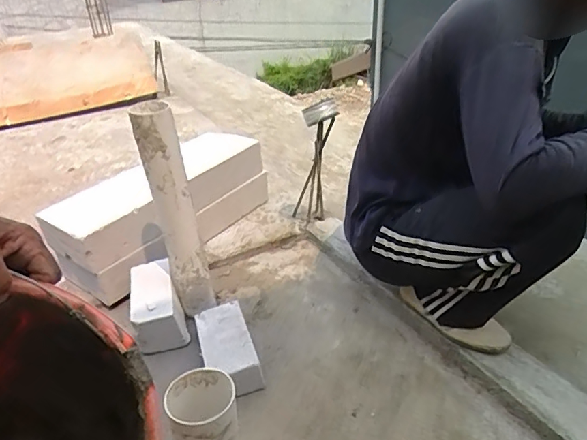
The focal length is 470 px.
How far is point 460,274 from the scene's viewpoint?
0.80 meters

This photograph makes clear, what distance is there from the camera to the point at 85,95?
2.51 meters

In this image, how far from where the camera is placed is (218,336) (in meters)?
0.96

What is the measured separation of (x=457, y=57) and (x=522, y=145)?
0.17 meters

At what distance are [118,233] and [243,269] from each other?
1.102 feet

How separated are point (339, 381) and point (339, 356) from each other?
6.7cm

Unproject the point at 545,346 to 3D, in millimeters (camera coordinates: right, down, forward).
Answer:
(525, 263, 981)

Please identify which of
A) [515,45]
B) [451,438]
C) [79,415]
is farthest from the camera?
[451,438]

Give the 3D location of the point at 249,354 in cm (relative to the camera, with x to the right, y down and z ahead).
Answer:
(-8.4, 25.9, 90.4)

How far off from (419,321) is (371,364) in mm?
149

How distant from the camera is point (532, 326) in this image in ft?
3.38

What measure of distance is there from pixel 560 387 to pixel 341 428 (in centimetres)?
40.1

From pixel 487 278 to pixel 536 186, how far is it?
0.612 ft

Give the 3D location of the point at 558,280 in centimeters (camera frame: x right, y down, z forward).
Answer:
(65.5, 14.9, 116.3)

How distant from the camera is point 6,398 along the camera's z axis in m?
0.50

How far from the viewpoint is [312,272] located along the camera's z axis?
4.094 ft

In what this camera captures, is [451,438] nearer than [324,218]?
Yes

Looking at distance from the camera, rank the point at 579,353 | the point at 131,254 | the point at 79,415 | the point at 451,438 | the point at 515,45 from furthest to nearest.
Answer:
the point at 131,254 → the point at 579,353 → the point at 451,438 → the point at 515,45 → the point at 79,415

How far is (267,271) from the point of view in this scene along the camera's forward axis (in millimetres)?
1264

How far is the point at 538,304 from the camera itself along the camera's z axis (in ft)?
3.57

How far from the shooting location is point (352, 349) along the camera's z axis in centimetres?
100.8

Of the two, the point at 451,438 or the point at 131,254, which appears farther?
the point at 131,254

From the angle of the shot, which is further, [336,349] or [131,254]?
[131,254]
